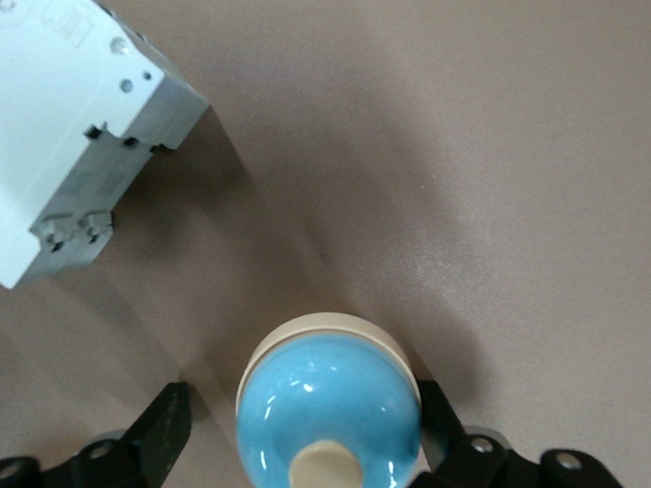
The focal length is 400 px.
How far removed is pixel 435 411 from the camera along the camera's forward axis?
12.4cm

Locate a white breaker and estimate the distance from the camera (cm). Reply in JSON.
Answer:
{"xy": [71, 131], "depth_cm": 9.9}

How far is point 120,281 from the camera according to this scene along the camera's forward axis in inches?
5.54

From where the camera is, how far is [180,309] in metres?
0.141

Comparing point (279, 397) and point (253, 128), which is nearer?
point (279, 397)

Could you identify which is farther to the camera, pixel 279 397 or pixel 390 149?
pixel 390 149

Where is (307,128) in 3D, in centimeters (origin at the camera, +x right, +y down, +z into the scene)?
(-0.7, -3.9, 13.1)

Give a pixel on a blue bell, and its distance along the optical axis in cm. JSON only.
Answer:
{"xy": [331, 401], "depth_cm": 10.9}

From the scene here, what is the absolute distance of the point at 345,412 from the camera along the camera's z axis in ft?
0.355

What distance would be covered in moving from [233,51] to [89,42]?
4.5cm

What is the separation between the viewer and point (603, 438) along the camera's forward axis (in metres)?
0.144

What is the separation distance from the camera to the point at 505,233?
134 millimetres

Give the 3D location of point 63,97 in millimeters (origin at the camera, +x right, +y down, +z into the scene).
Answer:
(-66, -37, 98)

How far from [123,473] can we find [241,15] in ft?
0.442

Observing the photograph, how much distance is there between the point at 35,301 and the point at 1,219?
0.053 metres

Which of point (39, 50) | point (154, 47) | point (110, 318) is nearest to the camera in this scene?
point (39, 50)

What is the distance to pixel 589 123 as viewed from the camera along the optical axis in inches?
5.03

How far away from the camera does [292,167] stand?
13.3 cm

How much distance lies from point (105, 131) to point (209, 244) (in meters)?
0.049
